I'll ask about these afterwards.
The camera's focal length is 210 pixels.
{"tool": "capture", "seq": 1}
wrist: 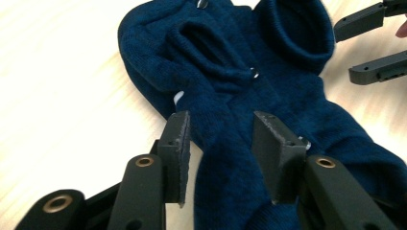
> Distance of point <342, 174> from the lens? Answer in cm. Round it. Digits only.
6
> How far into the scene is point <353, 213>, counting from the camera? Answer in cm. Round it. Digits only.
5
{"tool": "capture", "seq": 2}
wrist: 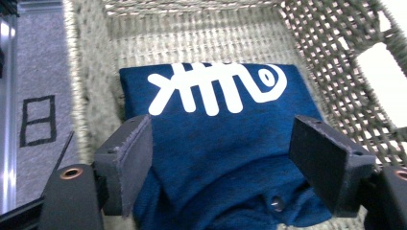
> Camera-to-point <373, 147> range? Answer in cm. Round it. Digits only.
22
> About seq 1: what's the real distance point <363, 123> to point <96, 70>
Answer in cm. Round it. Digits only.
30
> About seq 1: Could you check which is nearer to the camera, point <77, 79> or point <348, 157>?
point <348, 157>
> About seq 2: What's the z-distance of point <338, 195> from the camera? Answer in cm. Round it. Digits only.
7
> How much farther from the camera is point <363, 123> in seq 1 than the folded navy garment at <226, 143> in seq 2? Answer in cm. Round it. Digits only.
4
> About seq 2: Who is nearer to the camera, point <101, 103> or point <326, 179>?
point <326, 179>
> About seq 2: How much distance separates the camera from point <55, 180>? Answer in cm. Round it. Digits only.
6
